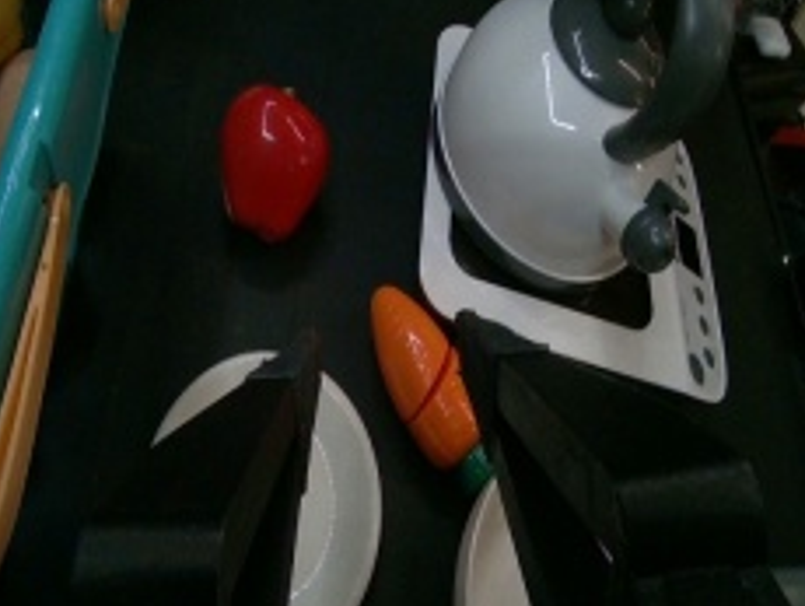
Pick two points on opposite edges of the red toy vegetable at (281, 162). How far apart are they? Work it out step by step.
Physical span ≈ 4.9 cm
Opposite edges: (222, 162), (327, 162)
Span in pixels = 327 - 222 = 105 px
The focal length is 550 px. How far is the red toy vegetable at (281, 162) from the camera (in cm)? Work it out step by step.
Depth = focal length × physical span / span in pixels = 550 × 4.9 / 105 = 25.7 cm
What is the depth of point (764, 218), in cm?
37.7
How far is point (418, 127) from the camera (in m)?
0.33
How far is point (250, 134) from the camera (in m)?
0.25
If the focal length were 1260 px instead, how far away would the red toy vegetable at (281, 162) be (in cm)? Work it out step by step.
Depth = focal length × physical span / span in pixels = 1260 × 4.9 / 105 = 58.8 cm
